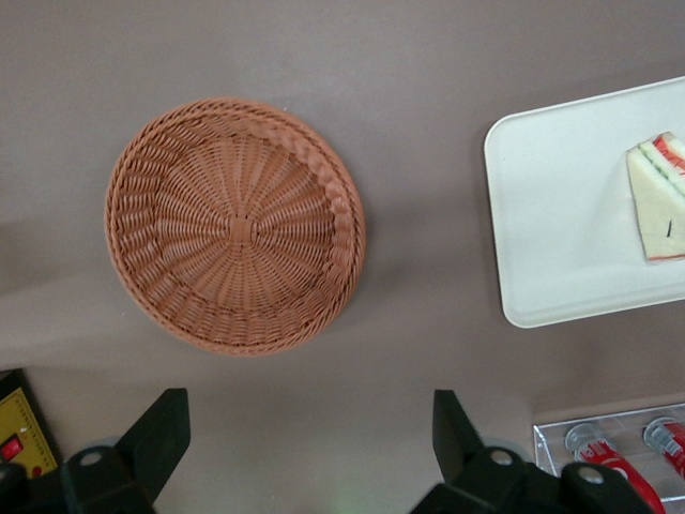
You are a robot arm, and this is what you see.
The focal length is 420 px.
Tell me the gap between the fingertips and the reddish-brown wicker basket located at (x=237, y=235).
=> roughly 370 mm
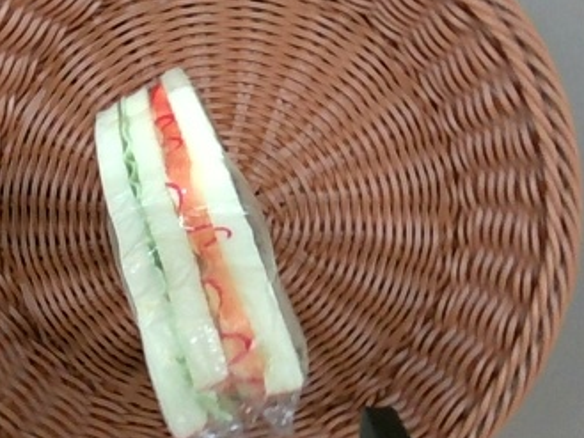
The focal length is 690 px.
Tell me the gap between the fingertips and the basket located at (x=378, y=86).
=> roughly 203 mm
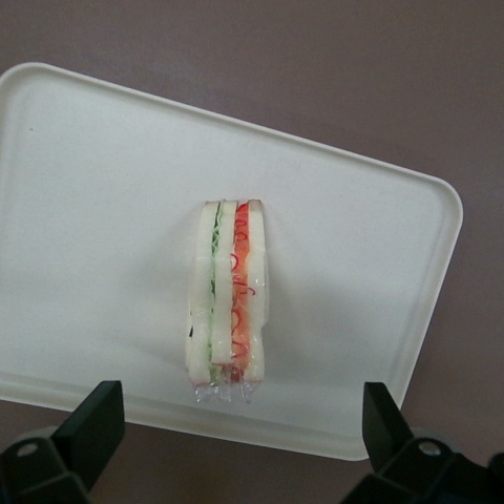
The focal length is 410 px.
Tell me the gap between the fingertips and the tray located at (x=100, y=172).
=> roughly 232 mm
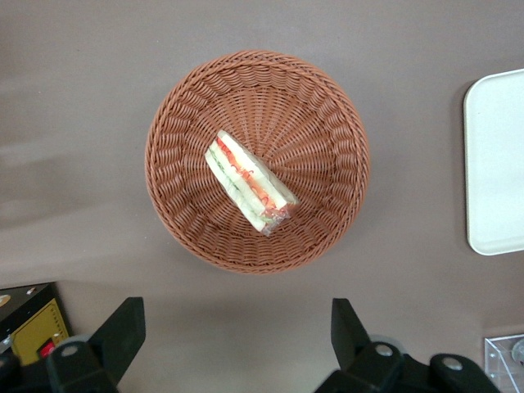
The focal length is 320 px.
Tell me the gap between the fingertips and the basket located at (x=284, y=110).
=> roughly 324 mm
